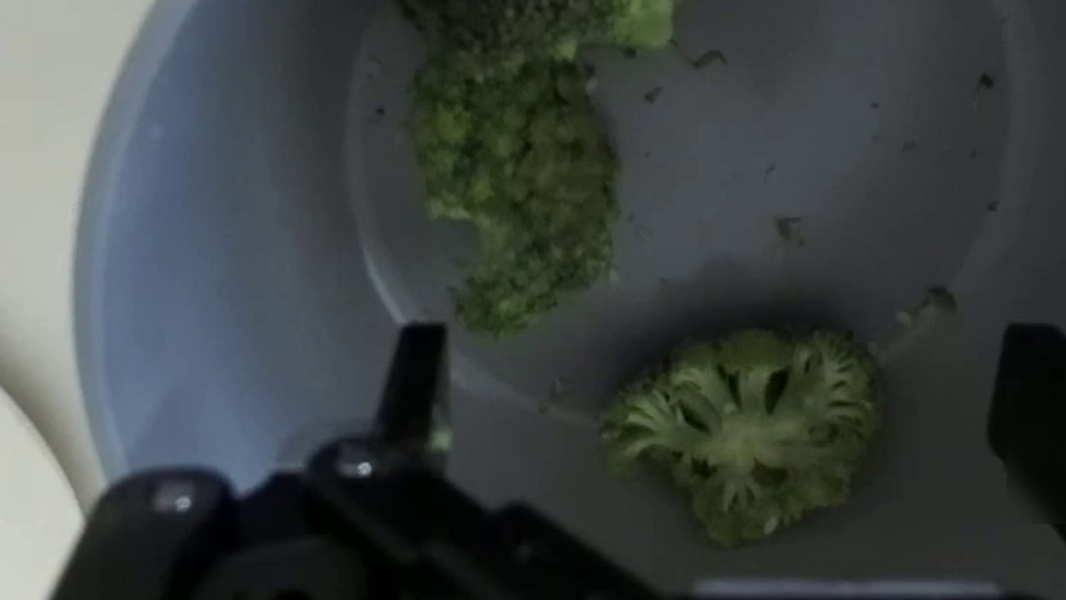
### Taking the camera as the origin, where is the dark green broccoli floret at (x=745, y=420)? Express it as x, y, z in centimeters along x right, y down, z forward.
(5.2, 4.1, 24.4)

